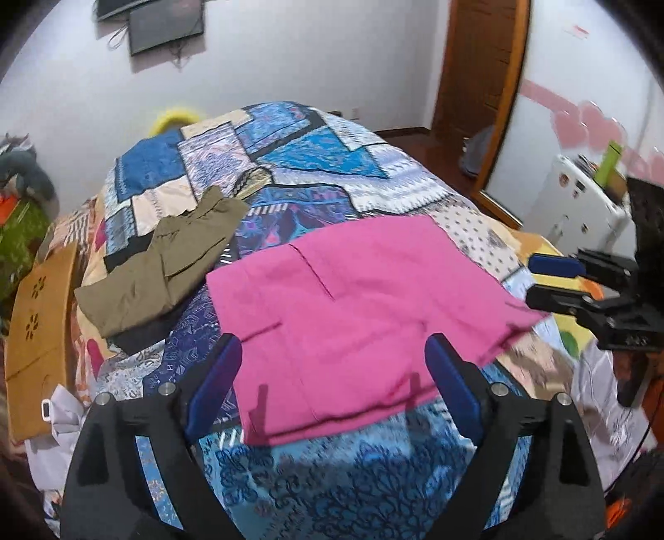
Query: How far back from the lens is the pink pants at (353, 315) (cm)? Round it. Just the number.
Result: 21
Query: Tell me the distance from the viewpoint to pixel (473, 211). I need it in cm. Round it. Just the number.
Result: 42
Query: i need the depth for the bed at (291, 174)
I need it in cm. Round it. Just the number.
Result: 41
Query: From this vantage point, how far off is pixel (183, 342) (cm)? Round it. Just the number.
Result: 24
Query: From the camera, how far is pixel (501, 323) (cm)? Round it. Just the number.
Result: 20
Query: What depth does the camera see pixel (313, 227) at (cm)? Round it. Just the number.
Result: 37
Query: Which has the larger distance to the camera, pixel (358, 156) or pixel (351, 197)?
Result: pixel (358, 156)
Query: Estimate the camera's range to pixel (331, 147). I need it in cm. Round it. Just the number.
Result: 60
